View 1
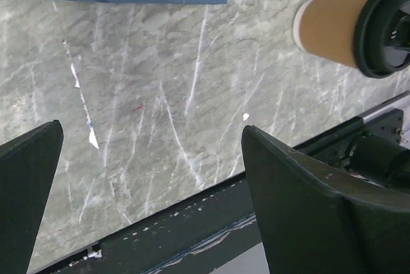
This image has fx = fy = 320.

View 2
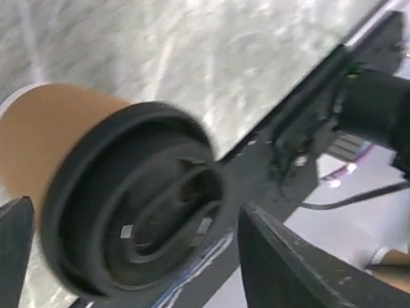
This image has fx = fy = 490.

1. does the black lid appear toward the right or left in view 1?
right
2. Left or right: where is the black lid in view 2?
left
